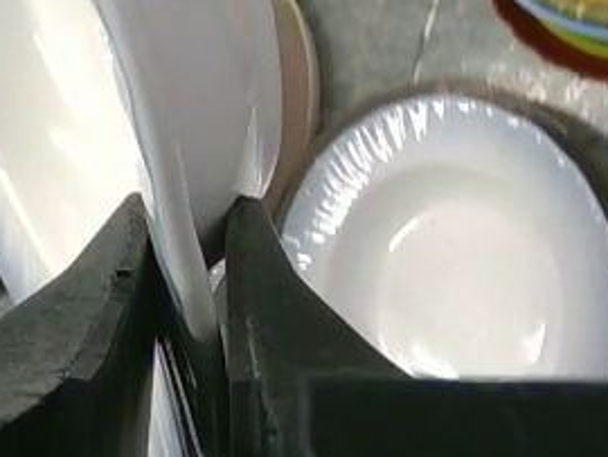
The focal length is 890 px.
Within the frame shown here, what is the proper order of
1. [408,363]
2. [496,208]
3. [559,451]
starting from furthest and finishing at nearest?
[408,363]
[496,208]
[559,451]

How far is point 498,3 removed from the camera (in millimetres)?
406

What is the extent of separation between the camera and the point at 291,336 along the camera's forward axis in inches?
3.47

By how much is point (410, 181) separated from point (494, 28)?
87mm

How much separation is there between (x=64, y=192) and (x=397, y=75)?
0.269m

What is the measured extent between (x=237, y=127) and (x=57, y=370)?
0.216 feet

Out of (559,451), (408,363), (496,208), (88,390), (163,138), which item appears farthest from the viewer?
(408,363)

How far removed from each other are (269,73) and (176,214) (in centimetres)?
4.4

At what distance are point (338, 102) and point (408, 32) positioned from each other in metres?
0.058

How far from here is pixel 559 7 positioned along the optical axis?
0.367 m

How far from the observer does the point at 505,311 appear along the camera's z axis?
0.398 m

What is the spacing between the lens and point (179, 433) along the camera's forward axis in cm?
13.3

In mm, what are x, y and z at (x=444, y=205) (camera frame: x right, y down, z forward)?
(65, -12, 421)

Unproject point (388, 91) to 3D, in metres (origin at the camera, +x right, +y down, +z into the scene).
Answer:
(0.045, -0.074, 0.472)

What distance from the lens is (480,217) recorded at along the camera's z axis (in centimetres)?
40.7

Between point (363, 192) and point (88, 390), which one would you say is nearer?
point (88, 390)

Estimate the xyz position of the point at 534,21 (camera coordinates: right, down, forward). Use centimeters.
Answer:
(10.3, -9.3, 39.7)

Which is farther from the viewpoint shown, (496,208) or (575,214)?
(496,208)

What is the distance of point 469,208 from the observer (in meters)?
0.412

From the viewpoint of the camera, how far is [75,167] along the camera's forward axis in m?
0.238

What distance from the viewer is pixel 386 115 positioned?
415 mm

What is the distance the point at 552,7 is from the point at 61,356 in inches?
12.99

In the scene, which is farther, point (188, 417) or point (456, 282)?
point (456, 282)
